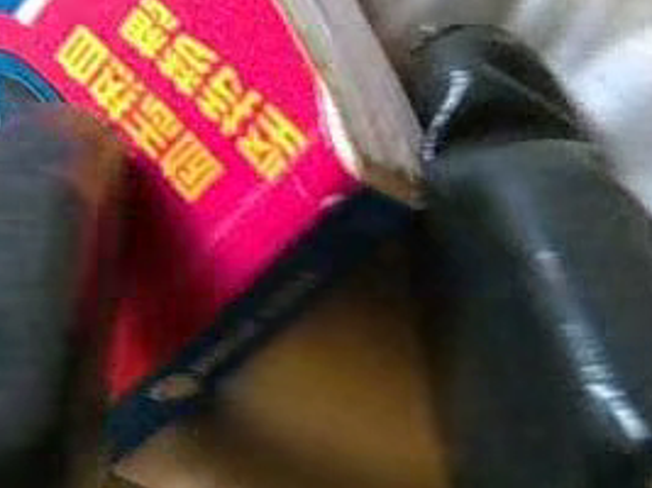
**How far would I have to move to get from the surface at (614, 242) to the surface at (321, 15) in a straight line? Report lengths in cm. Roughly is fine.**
4 centimetres

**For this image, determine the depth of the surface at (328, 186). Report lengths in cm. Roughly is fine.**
9 centimetres

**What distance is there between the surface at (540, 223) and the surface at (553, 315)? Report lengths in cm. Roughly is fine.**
1 centimetre

